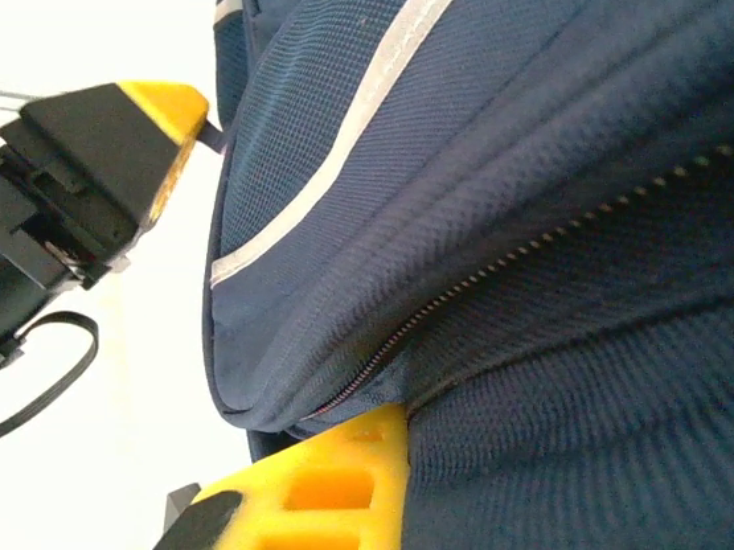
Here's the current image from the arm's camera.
Quick one: fingertip distance to the bag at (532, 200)?
5.3 cm
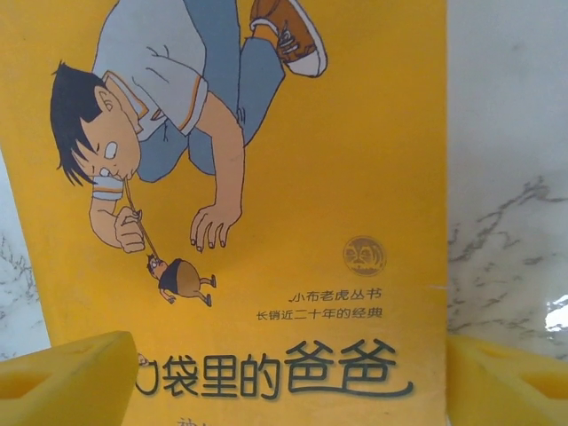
Quick one: fingertip distance to the yellow book at (240, 210)?
3.9 cm
